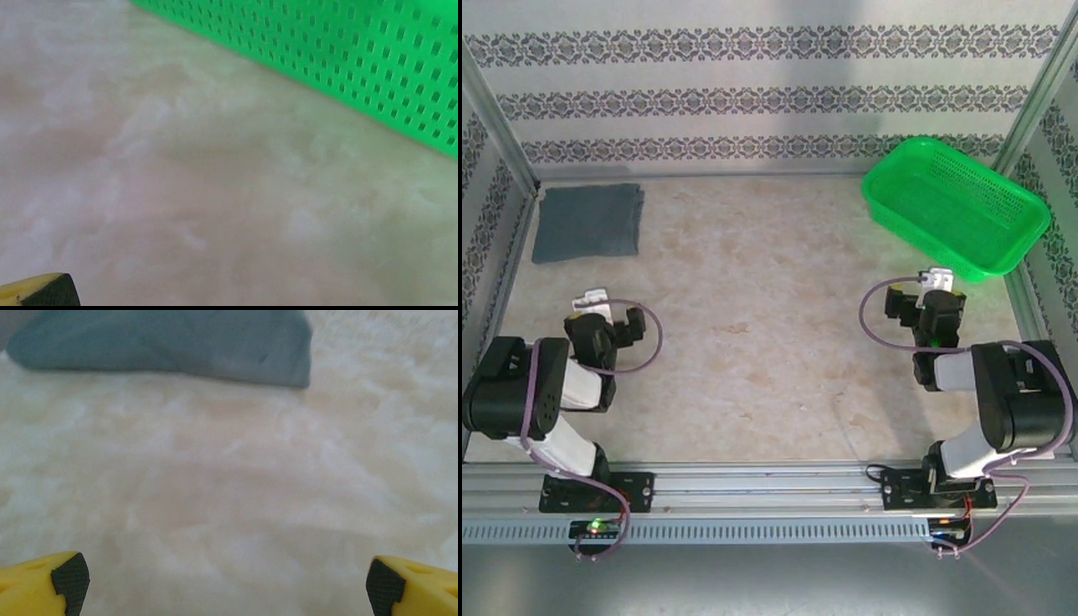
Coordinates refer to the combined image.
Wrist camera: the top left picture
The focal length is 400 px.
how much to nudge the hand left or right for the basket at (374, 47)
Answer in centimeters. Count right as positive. +4.2
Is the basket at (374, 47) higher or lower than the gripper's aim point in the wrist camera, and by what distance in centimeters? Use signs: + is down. -3.6
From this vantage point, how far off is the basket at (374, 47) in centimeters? 16.6
